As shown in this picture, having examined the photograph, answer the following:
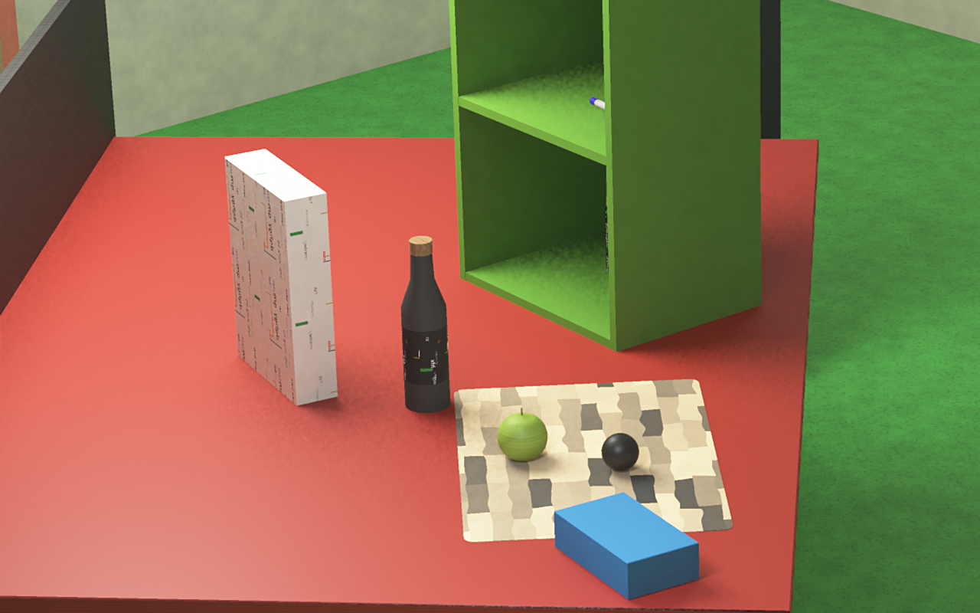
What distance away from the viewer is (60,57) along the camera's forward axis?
5.18 metres

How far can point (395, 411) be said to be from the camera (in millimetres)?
4479

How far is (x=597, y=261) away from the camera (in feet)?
16.15

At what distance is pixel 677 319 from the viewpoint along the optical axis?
4.69 meters

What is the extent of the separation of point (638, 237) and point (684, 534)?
708 mm

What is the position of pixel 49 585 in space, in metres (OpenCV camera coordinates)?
(-0.521, 0.329, 4.040)

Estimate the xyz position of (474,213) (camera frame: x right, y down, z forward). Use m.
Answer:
(-0.022, -0.133, 4.879)

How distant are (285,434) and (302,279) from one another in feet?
0.67

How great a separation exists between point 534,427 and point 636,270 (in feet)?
1.35

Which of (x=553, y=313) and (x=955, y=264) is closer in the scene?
(x=553, y=313)

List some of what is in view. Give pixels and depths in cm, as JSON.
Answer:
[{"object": "bottle", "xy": [424, 334], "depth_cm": 442.9}]

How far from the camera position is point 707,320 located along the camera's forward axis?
186.11 inches

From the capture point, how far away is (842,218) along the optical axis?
713.9 cm

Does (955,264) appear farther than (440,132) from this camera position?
No

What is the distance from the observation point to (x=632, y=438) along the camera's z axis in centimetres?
427.0

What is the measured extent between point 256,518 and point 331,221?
1.04 m

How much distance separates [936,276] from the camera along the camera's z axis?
681.6 cm
